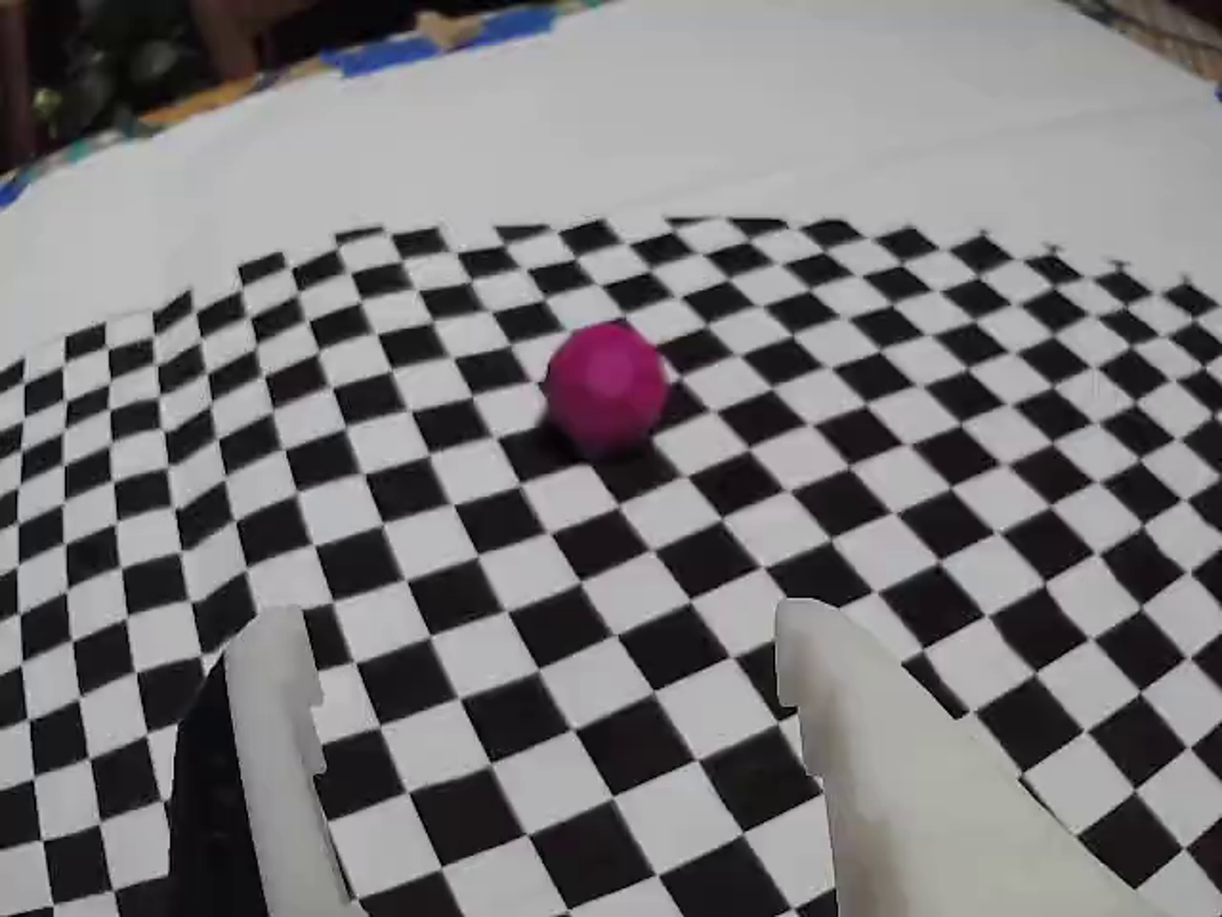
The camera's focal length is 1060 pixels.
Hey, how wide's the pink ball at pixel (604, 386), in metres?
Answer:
0.033 m
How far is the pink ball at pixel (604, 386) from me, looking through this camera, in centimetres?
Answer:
27.5 cm
